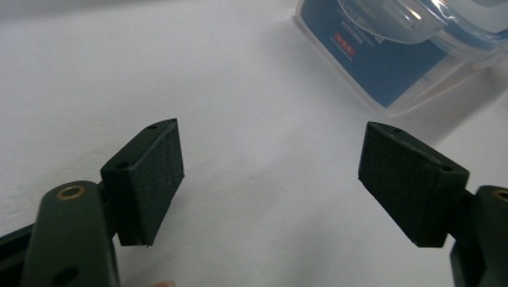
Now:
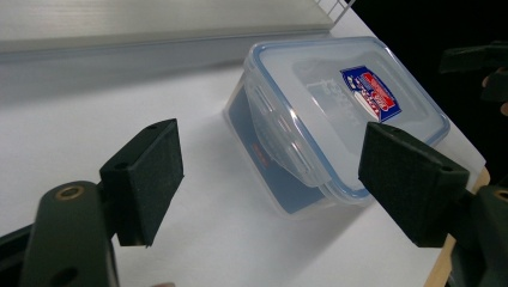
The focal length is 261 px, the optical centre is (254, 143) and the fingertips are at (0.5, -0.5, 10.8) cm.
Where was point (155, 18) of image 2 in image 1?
out of view
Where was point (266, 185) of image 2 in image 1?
[353, 81]
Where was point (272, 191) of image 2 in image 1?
[361, 85]
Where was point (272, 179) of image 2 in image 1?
[361, 69]
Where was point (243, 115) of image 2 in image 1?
[322, 3]
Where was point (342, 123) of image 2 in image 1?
out of view
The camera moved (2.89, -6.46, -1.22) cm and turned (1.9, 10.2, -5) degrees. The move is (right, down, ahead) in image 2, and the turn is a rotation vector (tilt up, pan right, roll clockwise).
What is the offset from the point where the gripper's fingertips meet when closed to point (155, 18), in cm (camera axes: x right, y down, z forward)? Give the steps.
Same point in image 1: out of view, so can't triangulate
Depth ≈ 22.9 cm
Right of the camera ≈ -8.8 cm
Down from the camera ≈ -11.1 cm
From the fingertips = (right, down, depth) - fingertips = (-8.8, -11.1, 22.9) - (0.5, -0.5, 10.8) = (-9.3, -10.6, 12.1) cm
If I closed now, would that point be between the fingertips? no
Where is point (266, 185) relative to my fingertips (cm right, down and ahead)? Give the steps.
Same point in image 1: (353, 81)
Lens distortion: small
Without the rotation = (353, 81) rotated by (-1.9, -10.2, 5) degrees = (307, 99)
Disparity in y = 99 - 185 = -86 px
Pixels from centre = 99 - 143 = -44 px
Depth = (focal length * move down - pixels from centre * move ahead) / disparity = (261 * (-6.46) - (-44) * (-1.22)) / (-86) = (-1686.06 - 53.68) / (-86) = -1739.74 / (-86) = 20.2 cm
Right of the camera = (x - centre x) * depth / focal length = (266 - 254) * 20.2 / 261 = 0.9 cm
Down from the camera = (y - centre y) * depth / focal length = (185 - 143) * 20.2 / 261 = 3.3 cm
From the fingertips = (right, down, depth) - fingertips = (0.9, 3.3, 20.2) - (0.5, -0.5, 10.8) = (0.4, 3.8, 9.4) cm
If I closed now, would that point be between the fingertips? no
